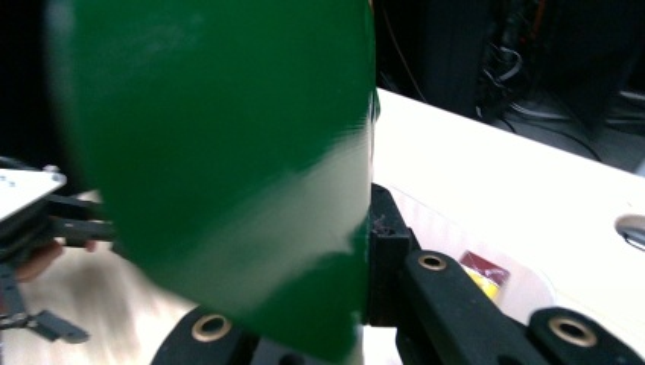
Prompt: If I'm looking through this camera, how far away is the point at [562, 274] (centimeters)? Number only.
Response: 29.1

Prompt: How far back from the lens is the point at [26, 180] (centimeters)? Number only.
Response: 26.1

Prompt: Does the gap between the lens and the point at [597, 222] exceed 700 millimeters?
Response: no

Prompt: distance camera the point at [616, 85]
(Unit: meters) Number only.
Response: 1.157

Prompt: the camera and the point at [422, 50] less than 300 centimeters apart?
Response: yes

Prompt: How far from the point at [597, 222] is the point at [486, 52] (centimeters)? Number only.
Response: 112.1

